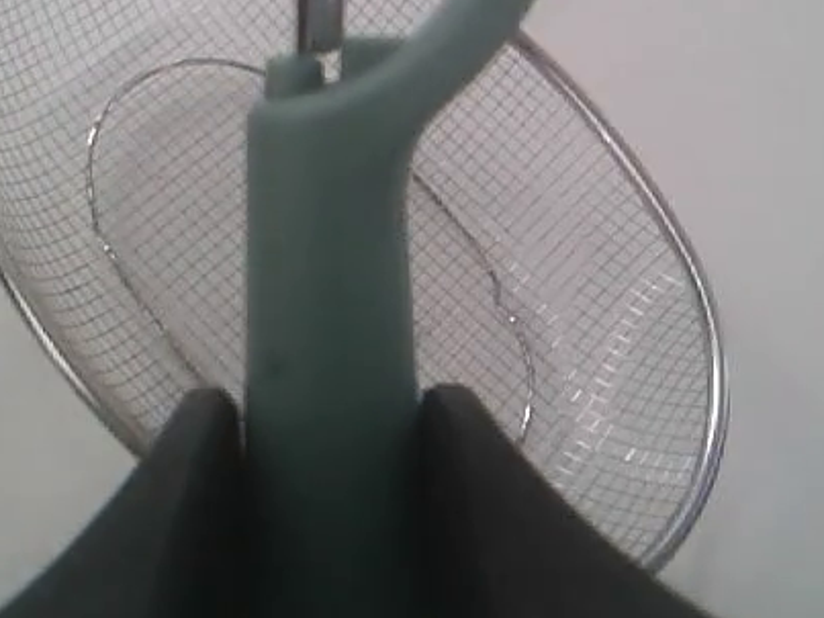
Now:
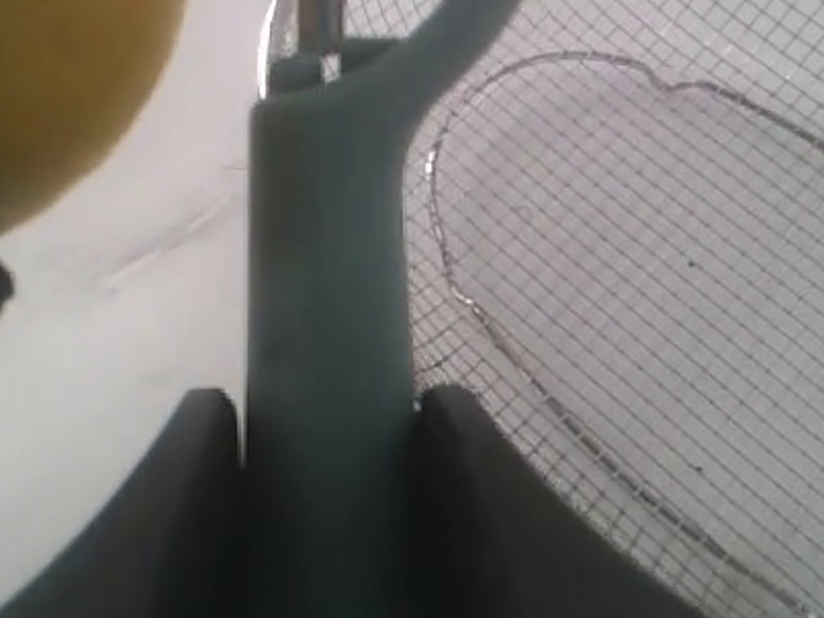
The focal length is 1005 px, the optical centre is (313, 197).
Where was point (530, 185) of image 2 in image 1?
[167, 159]
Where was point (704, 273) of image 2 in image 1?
hidden
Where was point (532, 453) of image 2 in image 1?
[138, 360]
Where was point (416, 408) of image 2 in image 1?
on the gripper
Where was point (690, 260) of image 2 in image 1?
hidden
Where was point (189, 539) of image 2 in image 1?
on the gripper
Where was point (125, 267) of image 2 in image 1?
out of view
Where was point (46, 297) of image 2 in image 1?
out of view
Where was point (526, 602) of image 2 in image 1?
on the gripper
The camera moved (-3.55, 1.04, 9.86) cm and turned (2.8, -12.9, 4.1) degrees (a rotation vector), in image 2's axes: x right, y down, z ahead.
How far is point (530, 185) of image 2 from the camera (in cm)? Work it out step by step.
In image 1: (167, 159)
Lens distortion: small
With the camera's turn undone = (167, 159) rotated by (-2.8, 12.9, -4.1) degrees = (394, 211)
Disparity in x = 394 - 530 = -136 px
Pixels from centre = 394 - 313 = 81 px
Depth = (focal length * move right - pixels from centre * move ahead) / disparity = (1005 * (-3.55) - 81 * 9.86) / (-136) = (-3567.75 - 798.66) / (-136) = -4366.41 / (-136) = 32.1 cm
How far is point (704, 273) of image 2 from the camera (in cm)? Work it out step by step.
In image 1: hidden, so can't triangulate
Depth ≈ 30.8 cm
